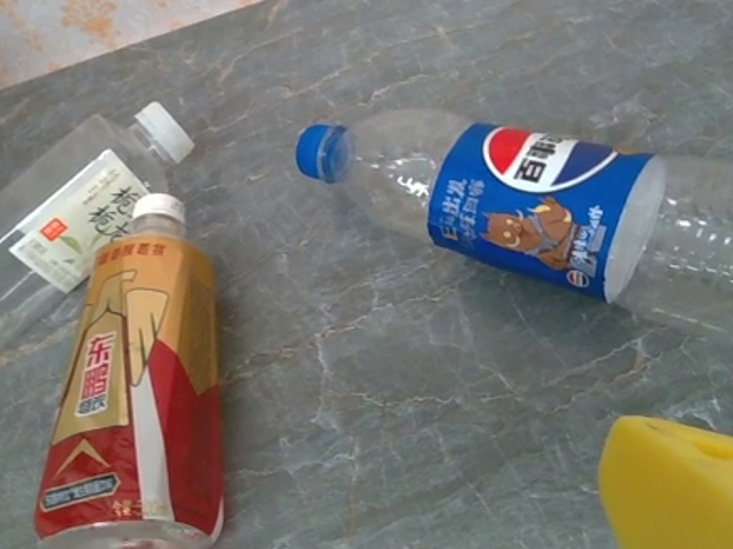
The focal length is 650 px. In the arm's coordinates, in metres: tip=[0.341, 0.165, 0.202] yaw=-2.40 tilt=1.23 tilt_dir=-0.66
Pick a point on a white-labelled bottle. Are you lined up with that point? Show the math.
White-labelled bottle: pixel (69, 232)
Spot straight below the gripper: below the picture
Offset right in the picture ~ -0.201 m
Offset up in the picture ~ 0.213 m
Picture right, in the arm's axes = (cos(yaw), sin(yaw)) = (cos(-2.40), sin(-2.40)) = (-0.737, -0.675)
Picture up, in the arm's axes = (-sin(yaw), cos(yaw)) = (0.675, -0.737)
Move = offset right * picture right + offset up * picture up = -0.201 * (-0.737, -0.675) + 0.213 * (0.675, -0.737) = (0.292, -0.021) m
New position = tip + move = (0.341, 0.165) + (0.292, -0.021) = (0.633, 0.144) m
Distance to move = sqrt(0.292**2 + (-0.021)**2) = 0.293 m
Lined up (within 0.02 m)? 0.293 >= 0.02, so no
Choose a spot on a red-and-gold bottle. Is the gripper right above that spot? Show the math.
Red-and-gold bottle: pixel (134, 391)
Spot straight below the gripper: below the picture
Offset right in the picture ~ -0.123 m
Offset up in the picture ~ 0.088 m
Picture right, in the arm's axes = (cos(yaw), sin(yaw)) = (cos(-2.40), sin(-2.40)) = (-0.737, -0.675)
Picture up, in the arm's axes = (-sin(yaw), cos(yaw)) = (0.675, -0.737)
Move = offset right * picture right + offset up * picture up = -0.123 * (-0.737, -0.675) + 0.088 * (0.675, -0.737) = (0.150, 0.018) m
New position = tip + move = (0.341, 0.165) + (0.150, 0.018) = (0.491, 0.183) m
Distance to move = sqrt(0.150**2 + 0.018**2) = 0.151 m
Lined up (within 0.02 m)? 0.151 >= 0.02, so no
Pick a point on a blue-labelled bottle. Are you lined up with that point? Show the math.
Blue-labelled bottle: pixel (545, 216)
Spot straight below the gripper: below the picture
Offset right in the picture ~ 0.052 m
Offset up in the picture ~ 0.130 m
Picture right, in the arm's axes = (cos(yaw), sin(yaw)) = (cos(-2.40), sin(-2.40)) = (-0.737, -0.675)
Picture up, in the arm's axes = (-sin(yaw), cos(yaw)) = (0.675, -0.737)
Move = offset right * picture right + offset up * picture up = 0.052 * (-0.737, -0.675) + 0.130 * (0.675, -0.737) = (0.049, -0.131) m
New position = tip + move = (0.341, 0.165) + (0.049, -0.131) = (0.390, 0.034) m
Distance to move = sqrt(0.049**2 + (-0.131)**2) = 0.140 m
Lined up (within 0.02 m)? 0.140 >= 0.02, so no
